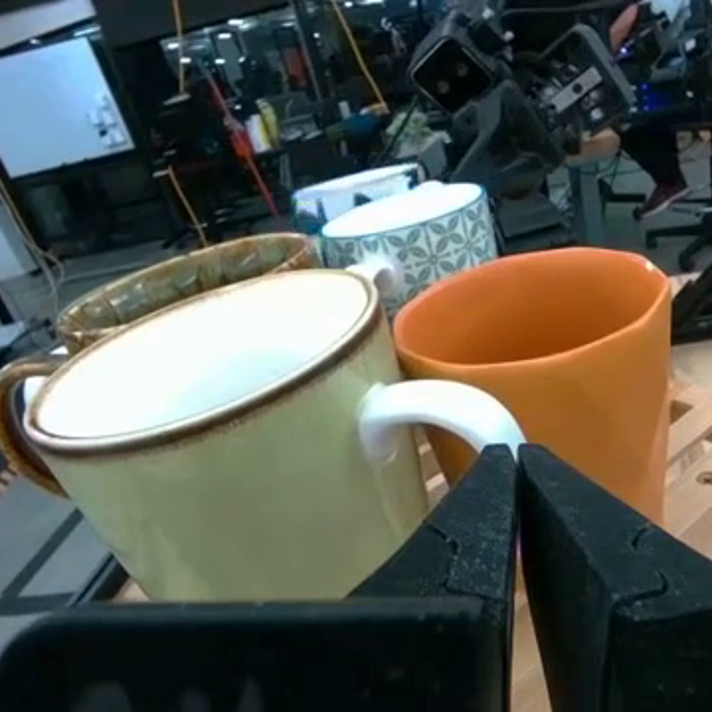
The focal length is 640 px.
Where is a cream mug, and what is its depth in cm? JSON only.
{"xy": [218, 434], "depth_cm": 13.1}
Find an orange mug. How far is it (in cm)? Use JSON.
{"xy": [538, 327], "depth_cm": 23.8}
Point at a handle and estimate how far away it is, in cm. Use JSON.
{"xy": [28, 366], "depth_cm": 24.9}
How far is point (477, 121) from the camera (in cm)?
42.1
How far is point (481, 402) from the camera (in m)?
0.15
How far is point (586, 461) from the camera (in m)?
0.18
